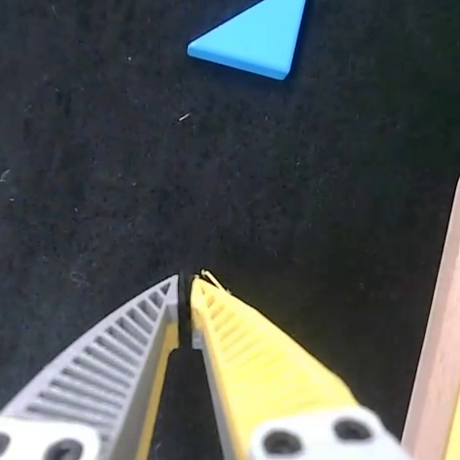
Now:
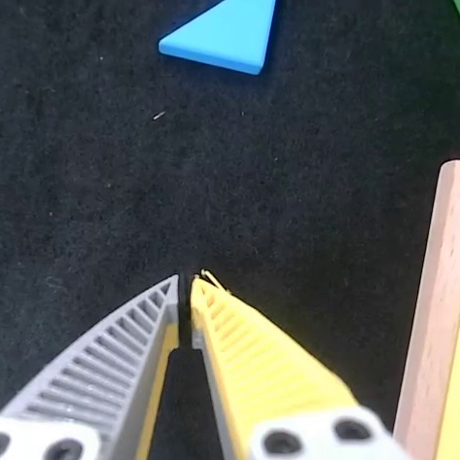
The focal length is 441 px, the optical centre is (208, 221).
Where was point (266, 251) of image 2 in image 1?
[285, 254]
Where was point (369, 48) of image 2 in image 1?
[393, 57]
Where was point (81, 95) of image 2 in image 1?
[109, 95]
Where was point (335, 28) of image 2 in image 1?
[360, 37]
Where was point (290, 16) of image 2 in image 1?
[317, 23]
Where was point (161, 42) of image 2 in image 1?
[191, 45]
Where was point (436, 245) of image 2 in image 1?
[452, 254]
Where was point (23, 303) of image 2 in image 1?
[47, 296]
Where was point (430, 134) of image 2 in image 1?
[450, 145]
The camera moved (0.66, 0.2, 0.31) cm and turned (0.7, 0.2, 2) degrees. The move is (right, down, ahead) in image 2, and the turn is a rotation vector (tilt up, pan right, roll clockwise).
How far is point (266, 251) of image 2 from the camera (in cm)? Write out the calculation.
Match in image 1: (285, 254)
Lens distortion: small
Corrected for the turn = (285, 254) rotated by (-0.7, -0.2, -2) degrees = (285, 257)
Shift in x = 285 - 266 = 19 px
Pixels from centre = 285 - 208 = 77 px
Depth = (focal length × move right - pixels from centre × move ahead) / shift = (441 × 0.66 - 77 × 0.31) / 19 = (291.06 - 23.87) / 19 = 267.19 / 19 = 14.1 cm
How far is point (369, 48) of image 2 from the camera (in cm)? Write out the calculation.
Match in image 1: (393, 57)
Lens distortion: small
Corrected for the turn = (393, 57) rotated by (-0.7, -0.2, -2) degrees = (385, 57)
Shift in x = 385 - 369 = 16 px
Pixels from centre = 385 - 208 = 177 px
Depth = (focal length × move right - pixels from centre × move ahead) / shift = (441 × 0.66 - 177 × 0.31) / 16 = (291.06 - 54.87) / 16 = 236.19 / 16 = 14.8 cm
